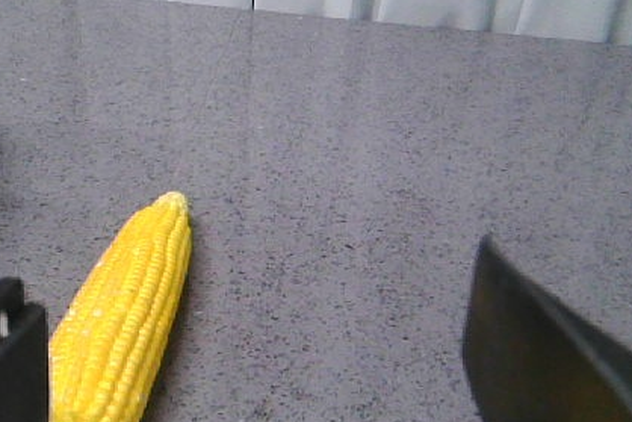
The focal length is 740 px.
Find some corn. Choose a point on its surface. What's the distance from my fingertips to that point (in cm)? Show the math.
Where the fingertips would meet: at (256, 326), depth ≈ 11.7 cm
Corn: at (109, 342), depth ≈ 33.1 cm
Ahead = object depth - fingertip depth = 33.1 - 11.7 = 21.4 cm
Right of the fingertips ≈ -6.0 cm
Down from the fingertips ≈ 6.6 cm
Distance = √(ahead² + right² + down²) = √(21.4² + (-6.0)² + 6.6²) = 23.2 cm
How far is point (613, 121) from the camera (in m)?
0.611
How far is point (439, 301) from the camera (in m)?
0.427
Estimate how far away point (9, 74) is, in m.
0.635
